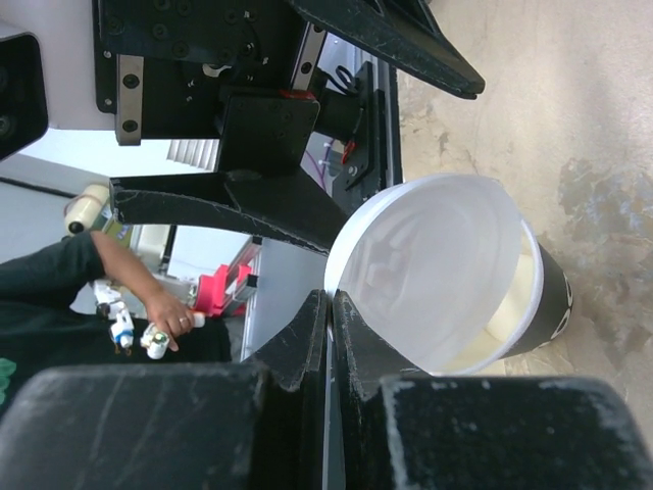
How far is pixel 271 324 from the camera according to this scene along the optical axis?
76.3cm

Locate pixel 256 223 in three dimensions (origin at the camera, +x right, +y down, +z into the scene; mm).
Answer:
(-36, -13, 184)

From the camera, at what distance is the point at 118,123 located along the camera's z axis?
166 millimetres

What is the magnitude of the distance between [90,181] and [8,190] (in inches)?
17.13

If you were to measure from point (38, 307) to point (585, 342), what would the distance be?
1.119 metres

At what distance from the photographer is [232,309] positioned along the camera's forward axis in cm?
108.2

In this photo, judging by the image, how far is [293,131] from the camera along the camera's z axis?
208 mm

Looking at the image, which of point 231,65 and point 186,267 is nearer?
point 231,65

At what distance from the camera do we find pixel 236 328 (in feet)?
3.536

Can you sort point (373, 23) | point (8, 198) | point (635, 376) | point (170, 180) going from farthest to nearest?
point (8, 198) > point (635, 376) > point (170, 180) > point (373, 23)

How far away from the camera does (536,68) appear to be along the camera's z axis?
30.9 centimetres

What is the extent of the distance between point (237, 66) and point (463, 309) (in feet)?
0.490

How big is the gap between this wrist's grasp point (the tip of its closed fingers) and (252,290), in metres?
0.813

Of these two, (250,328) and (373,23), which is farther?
(250,328)

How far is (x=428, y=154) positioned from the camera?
0.421m

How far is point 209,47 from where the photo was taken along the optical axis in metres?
0.157

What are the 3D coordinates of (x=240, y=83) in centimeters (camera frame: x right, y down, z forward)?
(-4.4, -7.9, 18.8)

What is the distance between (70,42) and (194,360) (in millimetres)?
946

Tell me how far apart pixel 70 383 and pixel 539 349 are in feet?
0.910

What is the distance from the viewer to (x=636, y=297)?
212mm

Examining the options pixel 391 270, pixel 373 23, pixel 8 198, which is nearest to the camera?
pixel 373 23

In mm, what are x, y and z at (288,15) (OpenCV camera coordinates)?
(-21, -105, 178)

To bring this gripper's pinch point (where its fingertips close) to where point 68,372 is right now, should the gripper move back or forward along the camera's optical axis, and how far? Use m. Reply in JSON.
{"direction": "back", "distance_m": 0.115}

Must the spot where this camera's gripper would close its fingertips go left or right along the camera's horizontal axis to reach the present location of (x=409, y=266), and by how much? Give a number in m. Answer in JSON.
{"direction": "right", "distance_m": 0.033}

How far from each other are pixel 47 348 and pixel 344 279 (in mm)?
988

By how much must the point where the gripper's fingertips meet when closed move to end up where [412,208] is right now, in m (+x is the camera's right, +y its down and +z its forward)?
(0.032, -0.034, 0.007)

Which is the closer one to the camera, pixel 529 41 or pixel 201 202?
pixel 201 202
